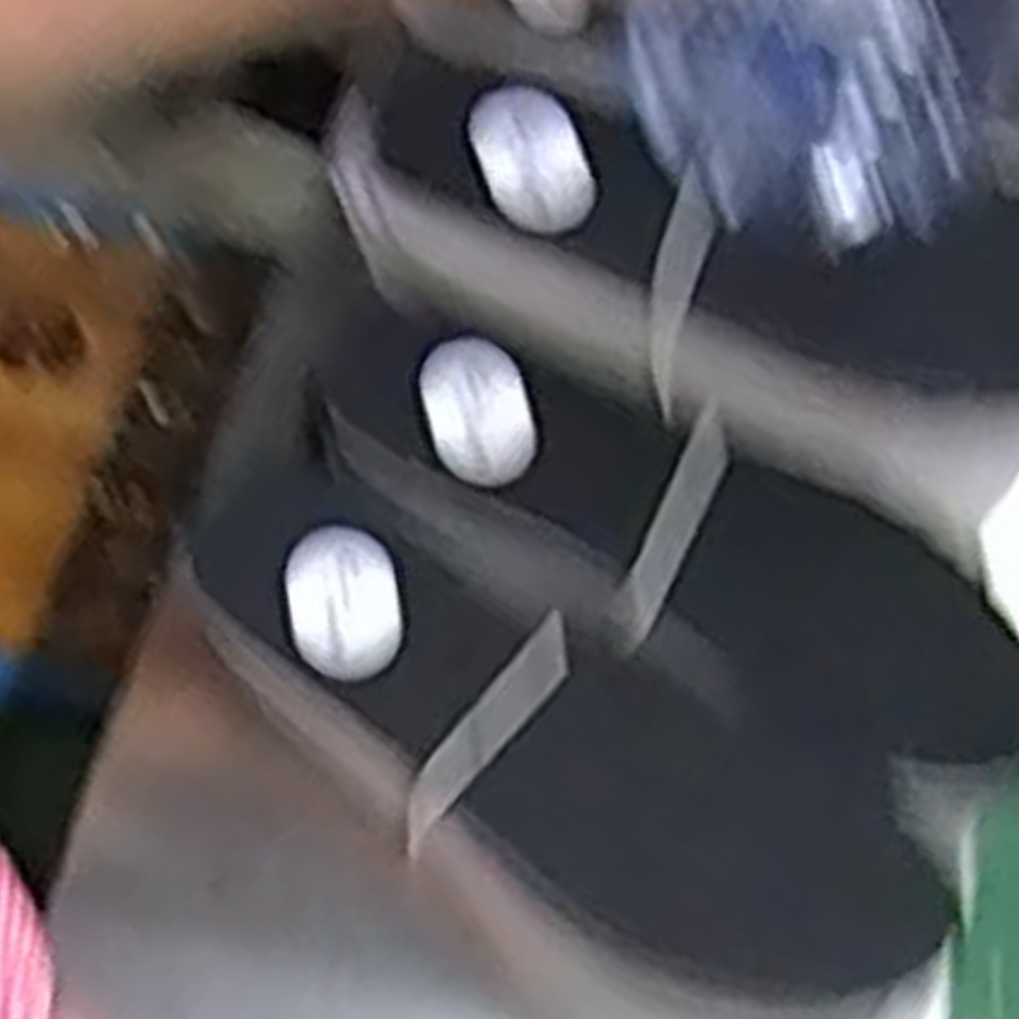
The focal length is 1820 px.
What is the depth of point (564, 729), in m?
0.446
